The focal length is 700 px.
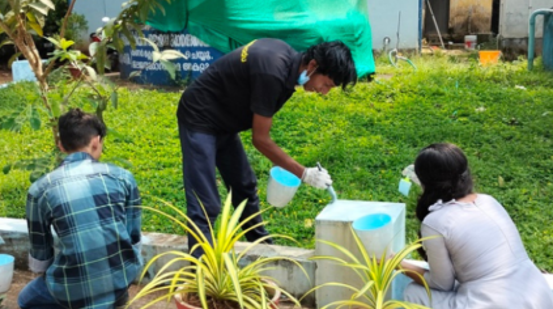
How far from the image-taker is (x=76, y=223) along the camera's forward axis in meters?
3.44

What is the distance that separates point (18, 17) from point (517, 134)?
15.3 feet

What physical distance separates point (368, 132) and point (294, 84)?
3466 mm

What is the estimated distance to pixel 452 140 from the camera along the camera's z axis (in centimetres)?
672

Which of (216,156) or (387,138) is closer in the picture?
(216,156)

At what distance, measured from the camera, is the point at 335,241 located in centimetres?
369

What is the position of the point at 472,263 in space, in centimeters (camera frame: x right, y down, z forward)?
(85, 47, 305)

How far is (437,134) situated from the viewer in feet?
22.8

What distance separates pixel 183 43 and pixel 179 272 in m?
8.40

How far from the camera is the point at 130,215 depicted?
12.2ft

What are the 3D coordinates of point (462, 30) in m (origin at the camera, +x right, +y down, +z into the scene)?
(5.08, -3.38, 19.39)

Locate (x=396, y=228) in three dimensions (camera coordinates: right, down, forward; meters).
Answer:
(0.63, 0.39, 3.69)

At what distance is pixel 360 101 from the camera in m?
8.71

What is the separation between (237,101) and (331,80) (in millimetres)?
574

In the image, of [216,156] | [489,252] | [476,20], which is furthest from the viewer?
[476,20]

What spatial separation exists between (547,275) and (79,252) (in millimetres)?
2378

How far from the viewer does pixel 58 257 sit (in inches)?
138

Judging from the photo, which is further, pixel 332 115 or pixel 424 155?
pixel 332 115

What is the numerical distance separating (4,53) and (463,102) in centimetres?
1083

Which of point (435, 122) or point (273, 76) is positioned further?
point (435, 122)

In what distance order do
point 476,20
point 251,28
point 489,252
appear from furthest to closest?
point 476,20, point 251,28, point 489,252

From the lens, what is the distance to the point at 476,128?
708cm

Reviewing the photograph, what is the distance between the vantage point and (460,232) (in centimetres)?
302
